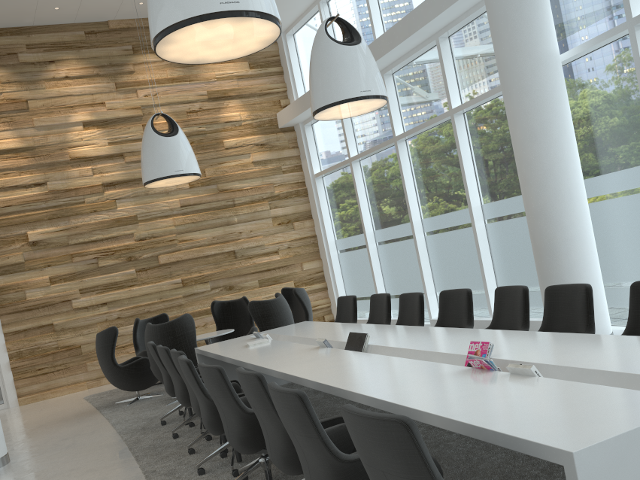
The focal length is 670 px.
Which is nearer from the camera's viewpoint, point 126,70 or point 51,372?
point 51,372

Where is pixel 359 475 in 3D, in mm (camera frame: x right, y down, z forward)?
(180, 1067, 2965)

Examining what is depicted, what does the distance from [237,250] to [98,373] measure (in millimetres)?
3489

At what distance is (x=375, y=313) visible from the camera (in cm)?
782

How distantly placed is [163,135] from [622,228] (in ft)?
20.9

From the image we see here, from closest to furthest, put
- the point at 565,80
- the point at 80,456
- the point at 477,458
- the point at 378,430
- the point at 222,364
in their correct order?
1. the point at 378,430
2. the point at 477,458
3. the point at 80,456
4. the point at 565,80
5. the point at 222,364

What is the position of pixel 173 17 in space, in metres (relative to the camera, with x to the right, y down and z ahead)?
(-0.90, -1.36, 4.20)

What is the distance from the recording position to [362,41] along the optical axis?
7.45m

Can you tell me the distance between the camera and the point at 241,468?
4.87 m

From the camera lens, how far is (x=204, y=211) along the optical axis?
521 inches

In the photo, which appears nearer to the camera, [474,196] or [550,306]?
[550,306]

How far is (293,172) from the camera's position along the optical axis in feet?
45.6

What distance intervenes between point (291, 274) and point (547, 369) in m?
10.4

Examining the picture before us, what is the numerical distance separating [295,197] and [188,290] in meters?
2.92

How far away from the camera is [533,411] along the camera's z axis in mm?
2709

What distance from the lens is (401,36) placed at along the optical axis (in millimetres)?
9627

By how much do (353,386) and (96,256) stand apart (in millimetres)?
9547

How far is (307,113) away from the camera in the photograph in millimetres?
13030

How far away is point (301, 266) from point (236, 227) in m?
1.55

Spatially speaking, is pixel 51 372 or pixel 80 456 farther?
pixel 51 372

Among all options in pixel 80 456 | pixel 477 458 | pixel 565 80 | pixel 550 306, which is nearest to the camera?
pixel 477 458

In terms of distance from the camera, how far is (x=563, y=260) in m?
7.01

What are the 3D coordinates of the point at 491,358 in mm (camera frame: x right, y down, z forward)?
(1029, 710, 3952)
